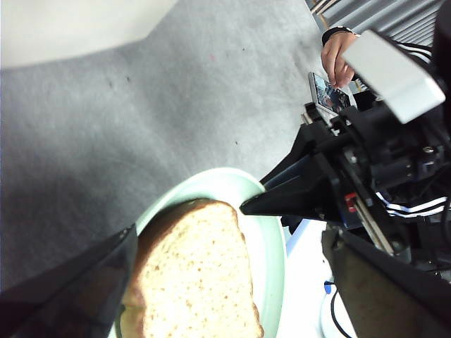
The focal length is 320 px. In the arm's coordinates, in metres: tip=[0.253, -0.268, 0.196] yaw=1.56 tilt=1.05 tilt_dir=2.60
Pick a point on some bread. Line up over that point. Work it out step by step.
Bread: pixel (190, 288)
Going straight down, the gripper lands at: (185, 249)
Offset right in the picture ≈ 0.007 m
Offset up in the picture ≈ -0.017 m
Picture right, in the arm's axes = (cos(yaw), sin(yaw)) = (cos(1.56), sin(1.56)) = (0.011, 1.000)
Picture up, in the arm's axes = (-sin(yaw), cos(yaw)) = (-1.000, 0.011)
Move = offset right × picture right + offset up × picture up = 0.007 × (0.011, 1.000) + (-0.017) × (-1.000, 0.011) = (0.017, 0.007) m
Goal = tip + move = (0.253, -0.268) + (0.017, 0.007) = (0.270, -0.261) m
Distance to move = √(0.017² + 0.007²) = 0.018 m
Lined up before the move (within 0.02 m)? 0.018 < 0.02, so yes
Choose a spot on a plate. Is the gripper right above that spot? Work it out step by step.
Plate: pixel (230, 186)
Going straight down, the gripper lands at: (185, 249)
Offset right in the picture ≈ 0.037 m
Offset up in the picture ≈ 0.048 m
Picture right, in the arm's axes = (cos(yaw), sin(yaw)) = (cos(1.56), sin(1.56)) = (0.011, 1.000)
Picture up, in the arm's axes = (-sin(yaw), cos(yaw)) = (-1.000, 0.011)
Move = offset right × picture right + offset up × picture up = 0.037 × (0.011, 1.000) + 0.048 × (-1.000, 0.011) = (-0.048, 0.038) m
Goal = tip + move = (0.253, -0.268) + (-0.048, 0.038) = (0.205, -0.230) m
Distance to move = √((-0.048)² + 0.038²) = 0.061 m
Lined up (within 0.02 m)? 0.061 ≥ 0.02, so no
